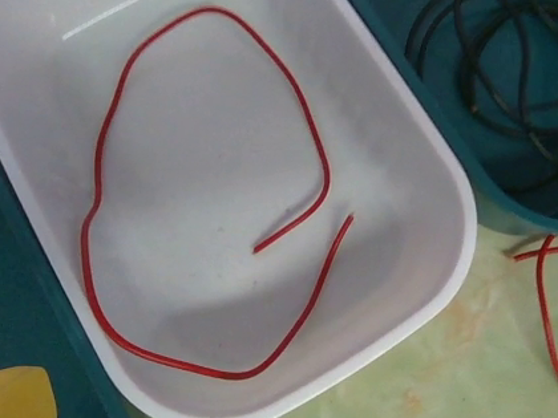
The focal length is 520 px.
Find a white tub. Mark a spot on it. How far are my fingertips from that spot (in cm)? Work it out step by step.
Where the fingertips would meet: pixel (311, 364), depth ≈ 9.5 cm
White tub: pixel (209, 165), depth ≈ 28.1 cm
Forward = object depth - fingertip depth = 28.1 - 9.5 = 18.6 cm
Right of the fingertips ≈ -5.3 cm
Down from the fingertips ≈ -4.9 cm
Total distance = √(forward² + right² + down²) = √(18.6² + (-5.3)² + (-4.9)²) = 20.0 cm
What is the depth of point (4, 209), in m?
0.208
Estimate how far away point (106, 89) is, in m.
0.288
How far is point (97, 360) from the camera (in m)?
0.195
